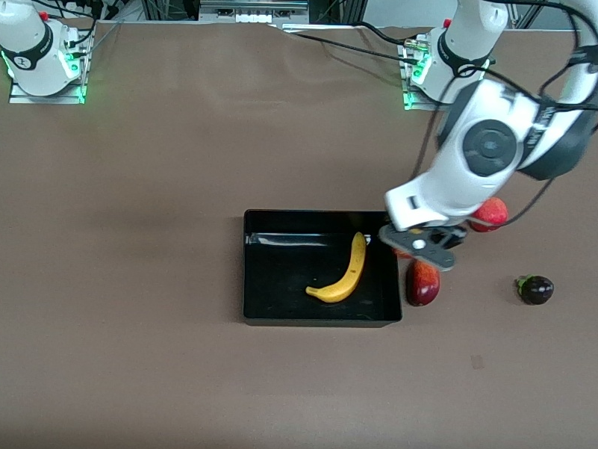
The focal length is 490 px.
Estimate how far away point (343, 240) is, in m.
1.131
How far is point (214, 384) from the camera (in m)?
1.034
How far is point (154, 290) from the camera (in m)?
1.100
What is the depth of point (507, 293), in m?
1.096
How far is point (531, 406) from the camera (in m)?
1.018
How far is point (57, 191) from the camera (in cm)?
118.2
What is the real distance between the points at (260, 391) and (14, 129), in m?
0.892
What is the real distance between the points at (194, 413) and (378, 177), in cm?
70.3
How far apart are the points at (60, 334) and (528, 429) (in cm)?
100.9
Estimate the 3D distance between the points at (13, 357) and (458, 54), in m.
1.210
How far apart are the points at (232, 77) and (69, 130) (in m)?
0.441
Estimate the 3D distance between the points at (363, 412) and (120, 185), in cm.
76.3
